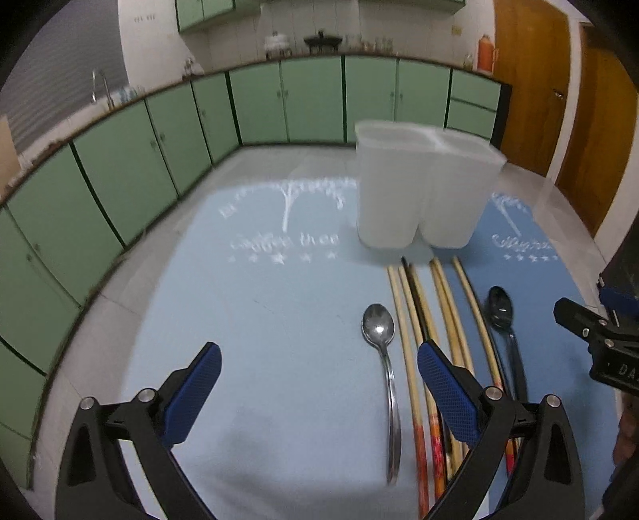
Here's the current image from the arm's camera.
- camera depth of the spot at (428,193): 0.215 meters.
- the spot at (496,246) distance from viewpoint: 0.265 meters.
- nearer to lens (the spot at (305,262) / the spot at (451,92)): The spot at (305,262).
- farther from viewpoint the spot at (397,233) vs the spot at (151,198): The spot at (151,198).
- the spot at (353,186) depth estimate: 0.353 meters.
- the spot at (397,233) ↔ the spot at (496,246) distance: 0.152 meters.
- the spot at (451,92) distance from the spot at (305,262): 1.734 meters.
